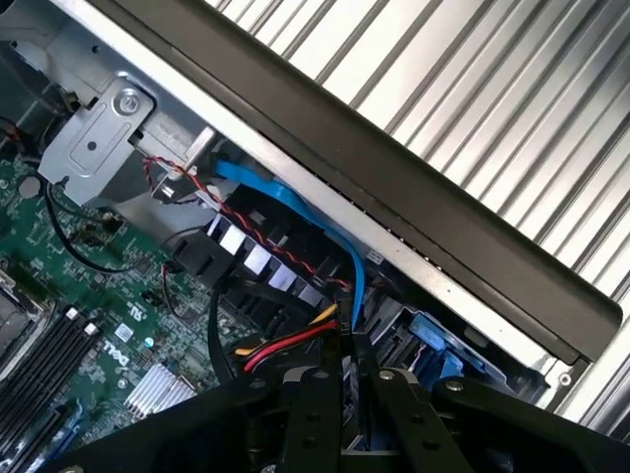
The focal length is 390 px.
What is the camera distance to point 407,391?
0.095 metres

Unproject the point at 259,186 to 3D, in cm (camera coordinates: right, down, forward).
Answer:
(-2.7, -2.4, 19.1)

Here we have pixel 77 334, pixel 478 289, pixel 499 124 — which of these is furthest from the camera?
pixel 499 124

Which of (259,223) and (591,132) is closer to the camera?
(259,223)

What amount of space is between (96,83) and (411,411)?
284mm

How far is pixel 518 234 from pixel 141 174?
24.7cm

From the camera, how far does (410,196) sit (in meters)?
0.175

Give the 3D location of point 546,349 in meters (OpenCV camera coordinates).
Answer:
(0.101, 0.049, 0.169)

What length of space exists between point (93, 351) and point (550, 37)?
0.494m

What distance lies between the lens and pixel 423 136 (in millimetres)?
356

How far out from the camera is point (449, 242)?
173 millimetres

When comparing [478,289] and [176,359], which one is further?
[176,359]

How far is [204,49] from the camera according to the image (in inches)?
7.37

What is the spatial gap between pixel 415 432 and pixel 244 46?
18.0cm

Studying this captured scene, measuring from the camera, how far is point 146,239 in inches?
13.38

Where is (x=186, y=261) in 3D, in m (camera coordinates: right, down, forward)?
(-0.085, 0.017, 0.258)

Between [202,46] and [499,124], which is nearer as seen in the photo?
[202,46]

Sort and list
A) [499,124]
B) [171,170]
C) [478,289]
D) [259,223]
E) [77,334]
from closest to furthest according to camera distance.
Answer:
[478,289]
[171,170]
[259,223]
[77,334]
[499,124]

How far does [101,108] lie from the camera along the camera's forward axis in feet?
0.857

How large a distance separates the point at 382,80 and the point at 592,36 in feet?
0.641

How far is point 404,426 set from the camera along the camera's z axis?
79 mm

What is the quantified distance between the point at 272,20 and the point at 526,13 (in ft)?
0.771

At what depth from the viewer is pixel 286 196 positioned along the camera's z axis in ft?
0.611
